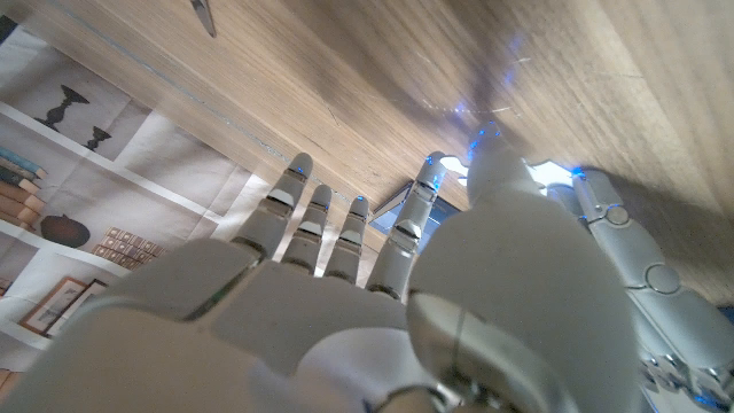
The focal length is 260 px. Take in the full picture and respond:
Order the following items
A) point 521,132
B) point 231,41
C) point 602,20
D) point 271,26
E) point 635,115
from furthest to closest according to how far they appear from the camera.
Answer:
point 231,41 → point 271,26 → point 521,132 → point 635,115 → point 602,20

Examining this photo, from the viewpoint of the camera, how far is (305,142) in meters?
0.301

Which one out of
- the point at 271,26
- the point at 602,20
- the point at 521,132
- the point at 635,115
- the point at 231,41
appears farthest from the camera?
the point at 231,41

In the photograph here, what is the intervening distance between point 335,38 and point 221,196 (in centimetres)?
54.8

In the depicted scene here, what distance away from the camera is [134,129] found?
0.532 metres

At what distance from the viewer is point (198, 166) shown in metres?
0.573

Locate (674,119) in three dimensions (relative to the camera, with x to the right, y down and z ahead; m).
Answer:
(0.122, -0.035, 0.103)

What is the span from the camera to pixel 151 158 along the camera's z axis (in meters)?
0.541

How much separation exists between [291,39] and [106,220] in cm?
59.7

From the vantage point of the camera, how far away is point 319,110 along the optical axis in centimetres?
22.5

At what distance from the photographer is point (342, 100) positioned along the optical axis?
0.196 m

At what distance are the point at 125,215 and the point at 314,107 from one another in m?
0.547

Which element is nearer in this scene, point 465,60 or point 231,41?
point 465,60

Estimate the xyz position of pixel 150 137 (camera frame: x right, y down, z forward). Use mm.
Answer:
(-467, -153, 542)

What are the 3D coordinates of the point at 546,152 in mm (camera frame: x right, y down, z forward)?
(100, -34, 147)

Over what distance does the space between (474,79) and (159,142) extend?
2.168 ft

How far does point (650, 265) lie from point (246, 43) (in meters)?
0.278

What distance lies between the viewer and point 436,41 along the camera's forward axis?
0.122m

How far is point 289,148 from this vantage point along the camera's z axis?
345mm

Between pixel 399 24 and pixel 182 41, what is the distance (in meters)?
0.224

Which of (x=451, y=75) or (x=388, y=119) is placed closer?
(x=451, y=75)

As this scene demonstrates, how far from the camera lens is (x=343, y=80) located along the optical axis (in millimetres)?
177
